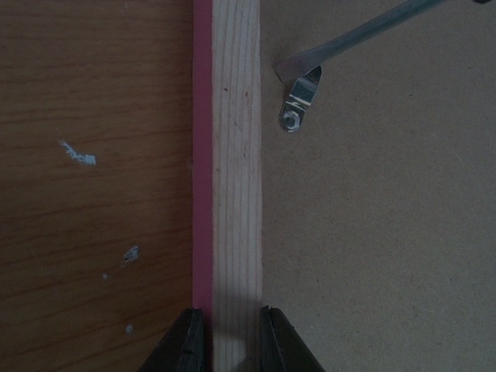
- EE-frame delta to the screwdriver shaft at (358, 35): right 4.4cm, then up 7.7cm, then forward 5.8cm
